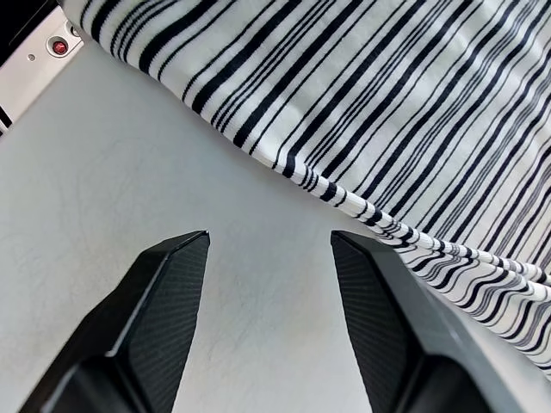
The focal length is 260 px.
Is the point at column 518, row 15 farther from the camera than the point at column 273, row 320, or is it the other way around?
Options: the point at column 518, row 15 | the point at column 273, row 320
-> the point at column 518, row 15
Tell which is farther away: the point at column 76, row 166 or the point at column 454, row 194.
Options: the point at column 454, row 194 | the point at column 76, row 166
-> the point at column 454, row 194
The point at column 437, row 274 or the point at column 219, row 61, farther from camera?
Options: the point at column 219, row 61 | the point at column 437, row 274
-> the point at column 437, row 274
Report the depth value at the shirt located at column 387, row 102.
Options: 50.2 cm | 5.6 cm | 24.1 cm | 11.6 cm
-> 11.6 cm
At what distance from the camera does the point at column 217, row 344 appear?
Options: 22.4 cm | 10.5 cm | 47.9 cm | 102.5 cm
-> 10.5 cm
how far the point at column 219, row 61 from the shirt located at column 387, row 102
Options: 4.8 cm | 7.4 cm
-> 7.4 cm
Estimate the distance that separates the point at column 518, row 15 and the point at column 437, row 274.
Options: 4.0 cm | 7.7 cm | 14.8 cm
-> 14.8 cm
